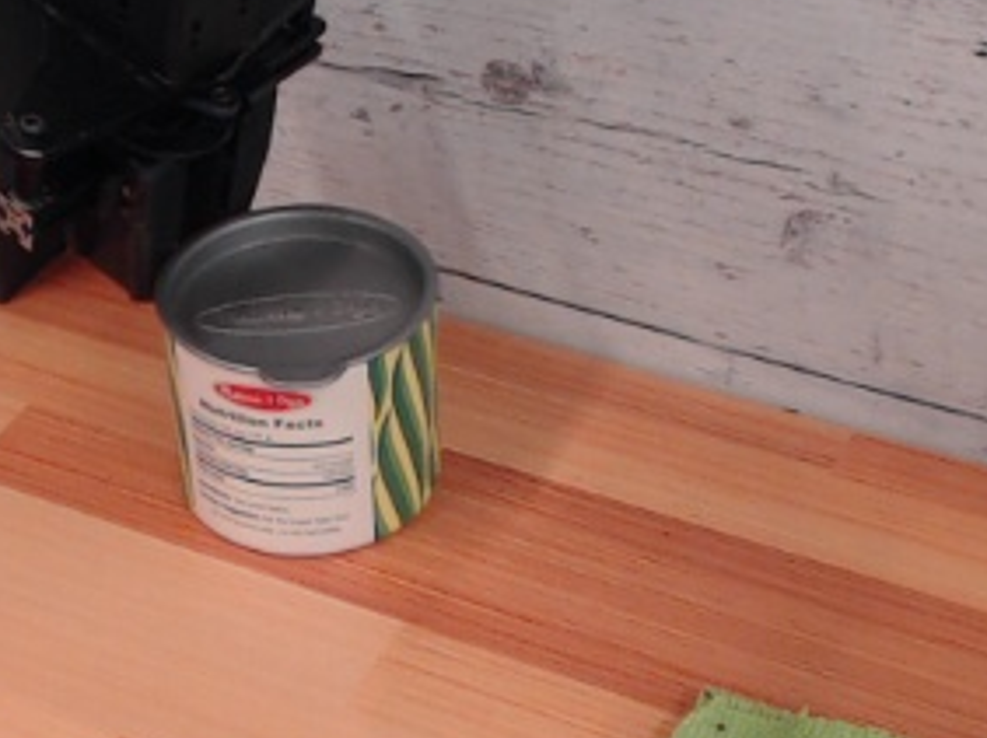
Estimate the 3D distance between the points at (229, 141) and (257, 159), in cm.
0.9
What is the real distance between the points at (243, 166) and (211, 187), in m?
0.015
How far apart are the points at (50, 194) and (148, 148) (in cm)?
2.5
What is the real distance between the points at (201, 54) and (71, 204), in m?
0.044
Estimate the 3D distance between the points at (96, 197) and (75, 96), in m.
0.027
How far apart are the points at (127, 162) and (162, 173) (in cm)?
0.9
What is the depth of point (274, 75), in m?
0.500
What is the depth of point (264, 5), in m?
0.491
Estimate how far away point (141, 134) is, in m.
0.480
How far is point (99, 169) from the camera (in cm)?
47.7
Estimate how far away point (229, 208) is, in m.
0.525
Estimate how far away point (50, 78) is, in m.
0.464
